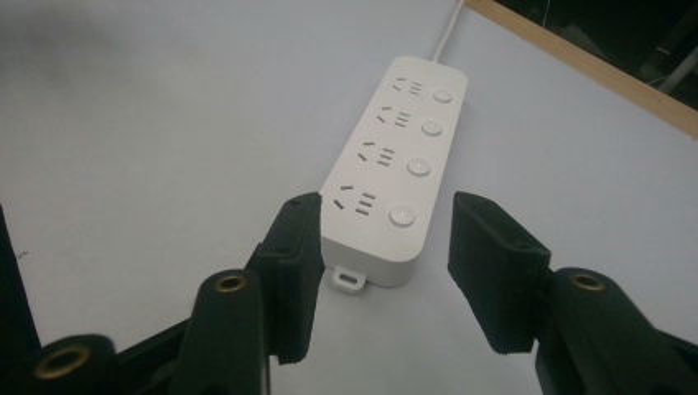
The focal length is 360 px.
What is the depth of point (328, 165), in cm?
26.7
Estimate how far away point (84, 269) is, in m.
0.199
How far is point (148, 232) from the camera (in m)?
0.217
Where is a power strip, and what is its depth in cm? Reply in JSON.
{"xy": [379, 191], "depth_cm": 21.6}
